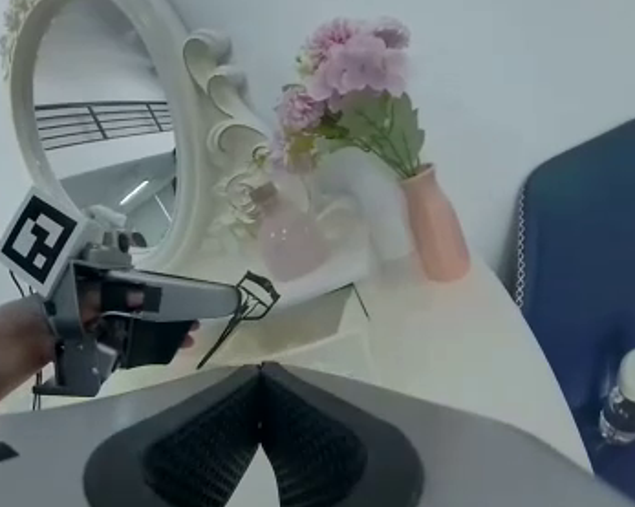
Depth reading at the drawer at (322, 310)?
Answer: 308 millimeters
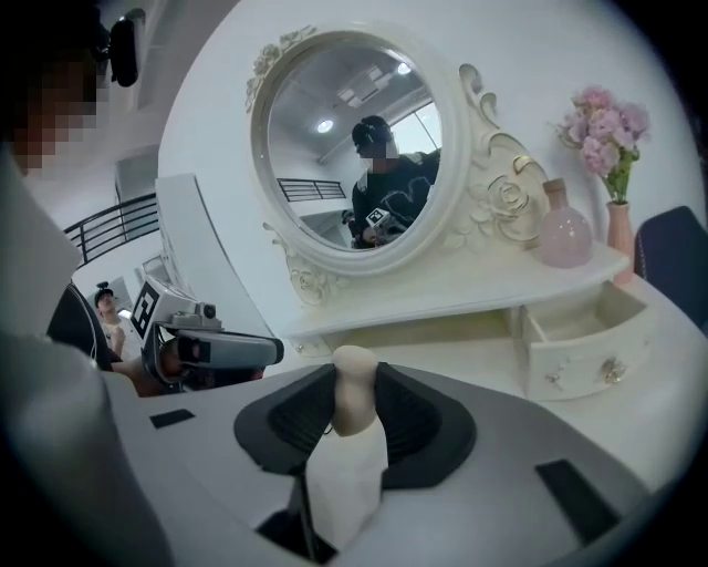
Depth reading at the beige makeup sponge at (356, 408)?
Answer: 98 millimeters
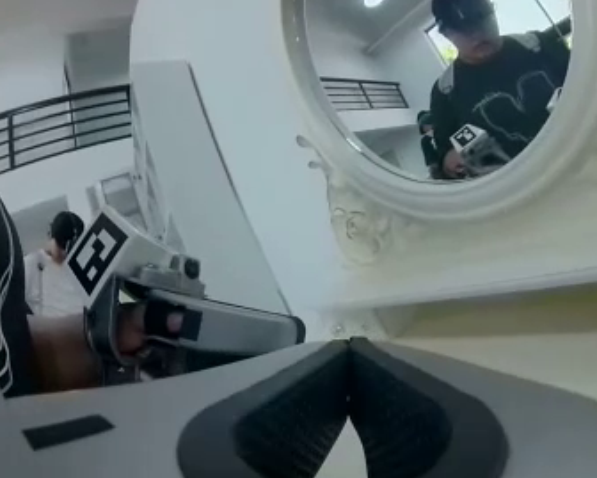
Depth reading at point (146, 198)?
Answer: 1568 millimeters
